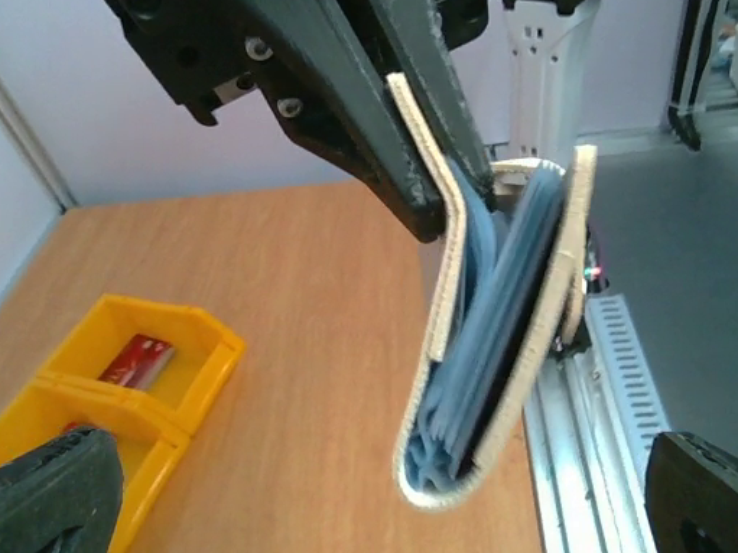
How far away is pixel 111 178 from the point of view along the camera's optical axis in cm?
94.1

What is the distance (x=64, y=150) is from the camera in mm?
910

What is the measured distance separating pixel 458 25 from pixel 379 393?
0.478 meters

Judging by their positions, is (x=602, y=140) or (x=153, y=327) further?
(x=602, y=140)

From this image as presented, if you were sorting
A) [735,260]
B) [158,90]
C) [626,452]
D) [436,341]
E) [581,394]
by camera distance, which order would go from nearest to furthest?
[436,341] < [626,452] < [581,394] < [735,260] < [158,90]

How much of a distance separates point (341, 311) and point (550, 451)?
289 millimetres

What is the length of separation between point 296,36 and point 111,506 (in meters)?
0.092

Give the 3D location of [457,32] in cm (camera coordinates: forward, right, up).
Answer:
(17.0, 2.7, 7.5)

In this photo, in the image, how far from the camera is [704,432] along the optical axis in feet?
1.675

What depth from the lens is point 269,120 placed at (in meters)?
0.845

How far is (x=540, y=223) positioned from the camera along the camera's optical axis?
3.98 inches

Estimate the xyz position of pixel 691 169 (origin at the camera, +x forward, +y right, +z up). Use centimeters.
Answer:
(76.6, 44.6, 14.8)

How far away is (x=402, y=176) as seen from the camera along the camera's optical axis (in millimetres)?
111

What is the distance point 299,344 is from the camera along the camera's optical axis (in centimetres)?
66.7

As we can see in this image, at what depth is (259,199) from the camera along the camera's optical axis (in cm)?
88.7

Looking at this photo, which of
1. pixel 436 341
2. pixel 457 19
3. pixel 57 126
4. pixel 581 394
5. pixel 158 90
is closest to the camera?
pixel 436 341

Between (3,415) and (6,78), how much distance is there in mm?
532

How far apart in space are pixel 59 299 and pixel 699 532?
2.829 feet

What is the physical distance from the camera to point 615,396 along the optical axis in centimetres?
55.1

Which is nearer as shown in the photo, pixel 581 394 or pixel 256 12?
pixel 256 12

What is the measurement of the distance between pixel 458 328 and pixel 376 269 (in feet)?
2.071

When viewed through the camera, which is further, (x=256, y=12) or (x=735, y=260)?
(x=735, y=260)

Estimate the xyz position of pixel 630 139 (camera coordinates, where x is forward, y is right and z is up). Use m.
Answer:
(0.831, 0.392, 0.206)
